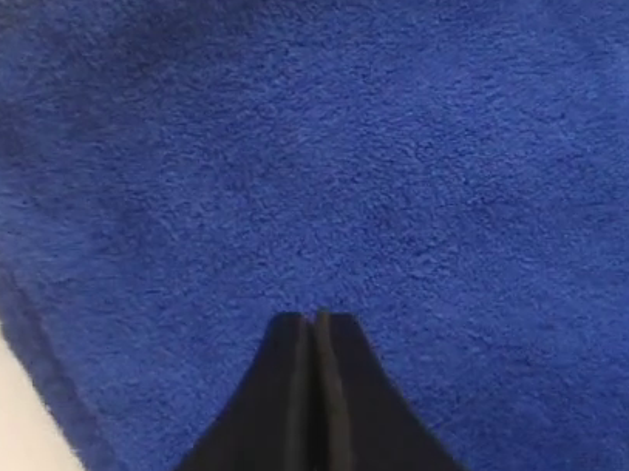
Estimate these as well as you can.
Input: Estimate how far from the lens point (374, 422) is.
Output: About 8.6 centimeters.
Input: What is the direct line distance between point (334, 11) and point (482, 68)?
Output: Roughly 3.8 centimeters.
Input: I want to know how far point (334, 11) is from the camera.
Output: 17.9 centimeters or so.
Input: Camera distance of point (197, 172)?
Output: Roughly 17.3 centimeters from the viewpoint.
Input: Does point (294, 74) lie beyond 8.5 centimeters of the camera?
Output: yes
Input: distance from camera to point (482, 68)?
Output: 18.2 centimeters.
